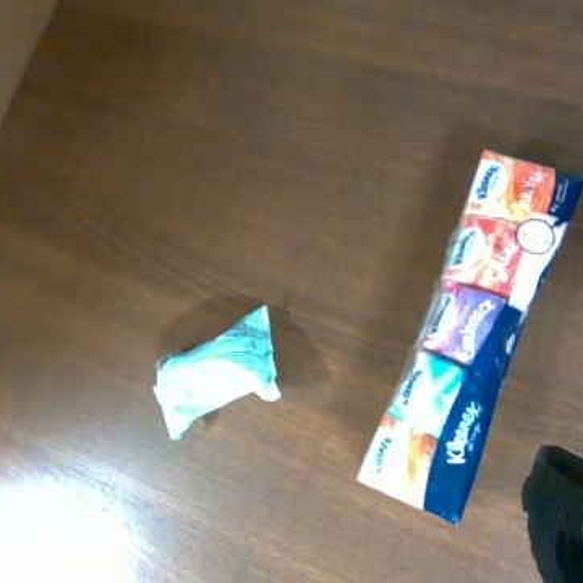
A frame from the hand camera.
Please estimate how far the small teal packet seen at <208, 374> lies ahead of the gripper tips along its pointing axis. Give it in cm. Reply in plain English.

Approx. 29.3 cm.

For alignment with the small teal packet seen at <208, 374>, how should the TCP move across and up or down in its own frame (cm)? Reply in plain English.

Move the gripper 5.3 cm left and 18.2 cm down.

